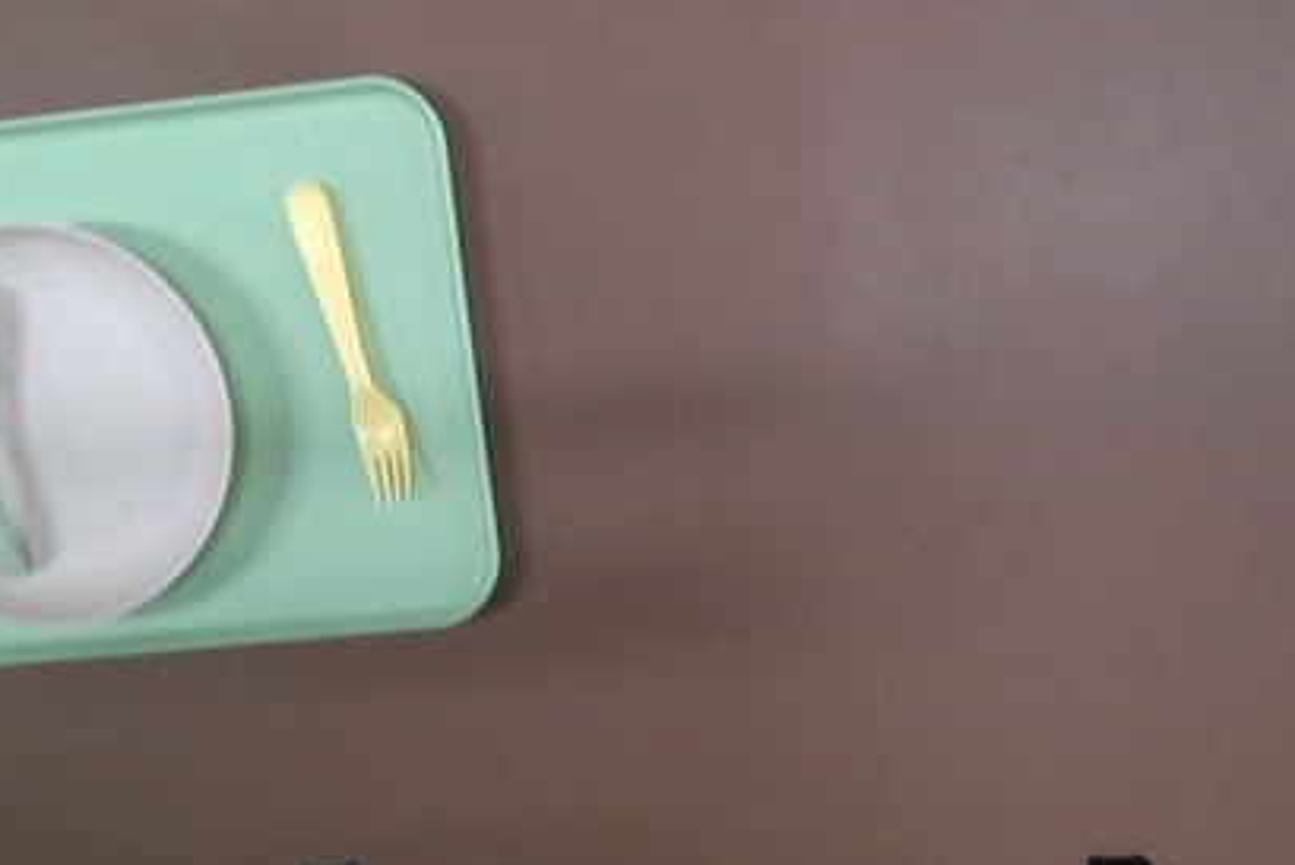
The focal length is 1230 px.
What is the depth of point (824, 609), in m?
0.602
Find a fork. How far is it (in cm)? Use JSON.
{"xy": [375, 416], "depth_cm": 59.5}
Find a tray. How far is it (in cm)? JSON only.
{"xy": [185, 185], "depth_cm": 59.1}
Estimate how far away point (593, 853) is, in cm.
62.4
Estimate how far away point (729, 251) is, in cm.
58.4
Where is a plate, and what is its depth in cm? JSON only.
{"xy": [109, 442], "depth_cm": 60.7}
